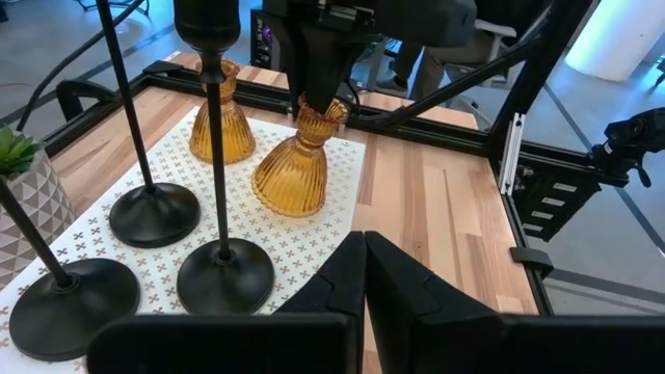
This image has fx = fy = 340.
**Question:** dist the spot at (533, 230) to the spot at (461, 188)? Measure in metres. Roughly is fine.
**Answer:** 0.37 metres

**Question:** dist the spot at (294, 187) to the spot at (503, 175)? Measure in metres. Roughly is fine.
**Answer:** 0.59 metres

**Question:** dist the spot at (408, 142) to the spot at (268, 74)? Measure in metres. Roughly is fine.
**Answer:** 0.41 metres

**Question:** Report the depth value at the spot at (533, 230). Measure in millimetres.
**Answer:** 914 millimetres

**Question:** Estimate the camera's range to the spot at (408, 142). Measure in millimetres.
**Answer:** 810 millimetres

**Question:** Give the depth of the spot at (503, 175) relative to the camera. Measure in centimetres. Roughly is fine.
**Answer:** 72 centimetres

